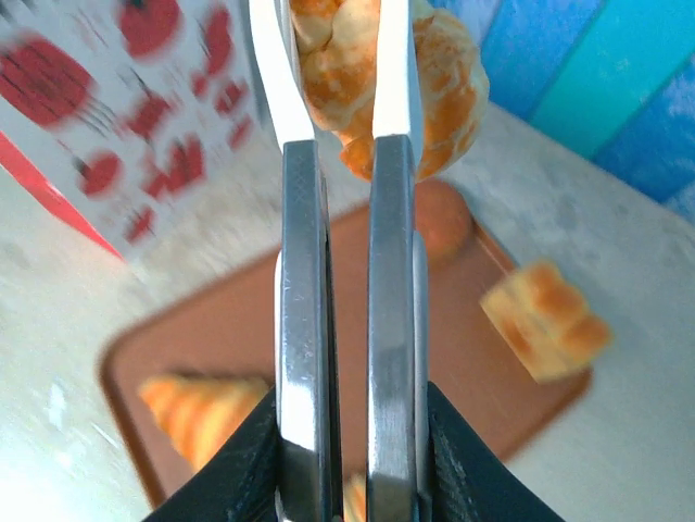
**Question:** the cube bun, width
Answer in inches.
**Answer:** Best guess: 3.7 inches.

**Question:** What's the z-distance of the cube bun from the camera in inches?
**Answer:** It's roughly 13.6 inches from the lens.

